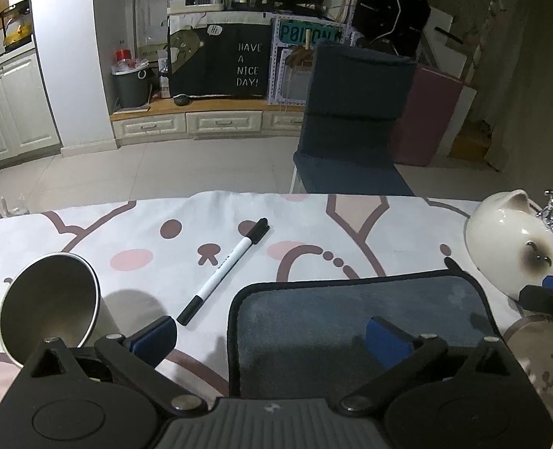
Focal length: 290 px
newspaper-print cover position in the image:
Newspaper-print cover not found.
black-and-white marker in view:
Yes.
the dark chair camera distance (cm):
96.7
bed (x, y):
Not in the image.
